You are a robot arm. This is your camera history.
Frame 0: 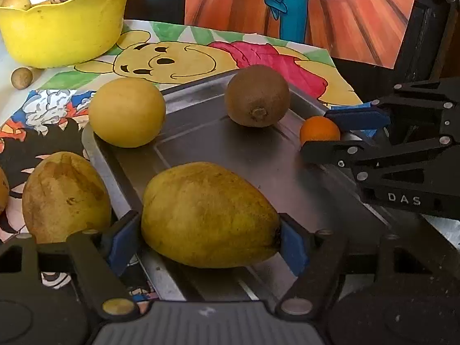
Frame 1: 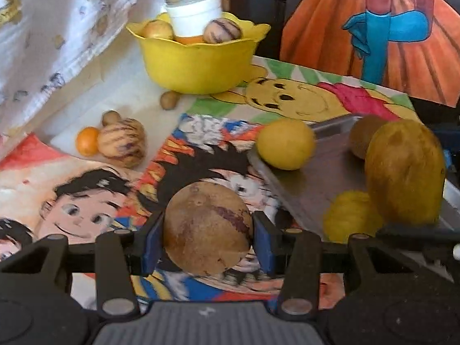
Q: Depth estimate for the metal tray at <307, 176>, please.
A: Around 12.4 inches
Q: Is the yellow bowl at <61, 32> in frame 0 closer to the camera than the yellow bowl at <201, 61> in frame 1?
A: Yes
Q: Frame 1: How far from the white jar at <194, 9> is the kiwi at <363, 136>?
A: Around 10.8 inches
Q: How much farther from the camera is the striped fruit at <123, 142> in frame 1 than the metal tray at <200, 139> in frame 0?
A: 1.6 inches
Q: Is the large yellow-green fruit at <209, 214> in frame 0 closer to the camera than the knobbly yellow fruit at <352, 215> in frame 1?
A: Yes
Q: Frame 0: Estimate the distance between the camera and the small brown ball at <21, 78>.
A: Around 12.1 inches
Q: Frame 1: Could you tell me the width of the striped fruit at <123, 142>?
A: Around 2.0 inches
